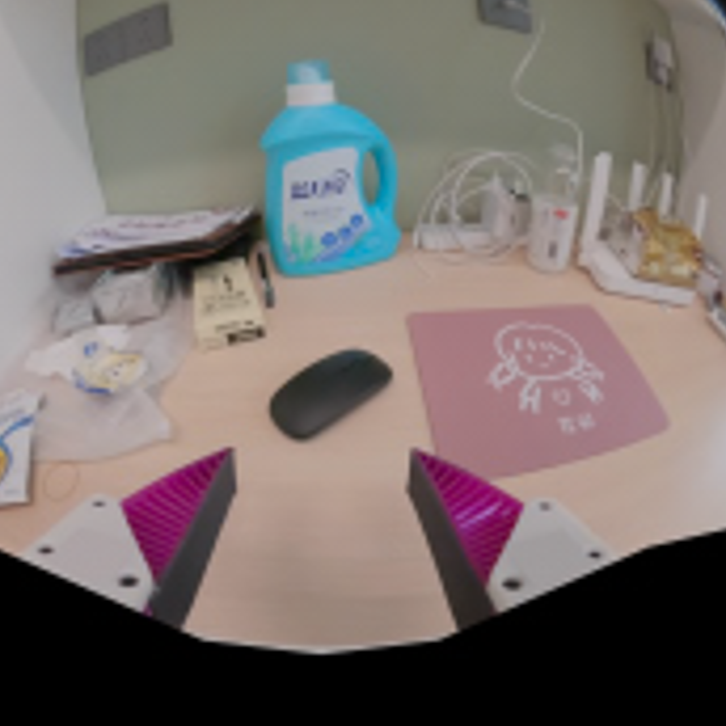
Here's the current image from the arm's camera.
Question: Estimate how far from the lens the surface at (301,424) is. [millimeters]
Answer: 278mm

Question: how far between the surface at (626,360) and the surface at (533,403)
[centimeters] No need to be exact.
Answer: 16cm

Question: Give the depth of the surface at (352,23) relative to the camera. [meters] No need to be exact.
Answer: 0.35m

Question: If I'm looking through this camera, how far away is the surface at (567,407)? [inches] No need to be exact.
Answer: 12in

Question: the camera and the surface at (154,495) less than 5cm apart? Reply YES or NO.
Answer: NO

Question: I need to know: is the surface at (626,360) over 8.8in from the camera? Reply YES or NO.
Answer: YES

